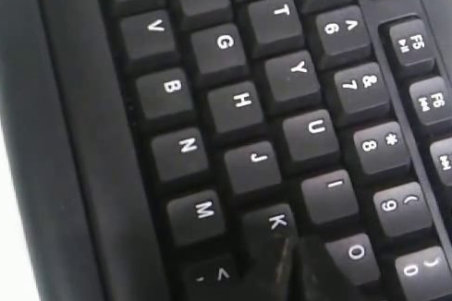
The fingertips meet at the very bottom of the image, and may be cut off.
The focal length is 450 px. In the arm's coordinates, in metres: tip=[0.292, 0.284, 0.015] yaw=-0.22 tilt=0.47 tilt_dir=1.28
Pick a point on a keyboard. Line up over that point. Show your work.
Keyboard: pixel (235, 101)
Where the gripper would land: (292, 287)
Error right in the picture ≈ -0.018 m
Error up in the picture ≈ 0.054 m
Picture right, in the arm's axes = (cos(yaw), sin(yaw)) = (cos(-0.22), sin(-0.22)) = (0.976, -0.218)
Picture up, in the arm's axes = (-sin(yaw), cos(yaw)) = (0.218, 0.976)
Move = error right · picture right + error up · picture up = -0.018 · (0.976, -0.218) + 0.054 · (0.218, 0.976) = (-0.006, 0.057) m
Target = tip + move = (0.292, 0.284) + (-0.006, 0.057) = (0.286, 0.341) m
Distance to move = √((-0.006)² + 0.057²) = 0.057 m
Lined up before moving (within 0.02 m)? 0.057 ≥ 0.02, so no
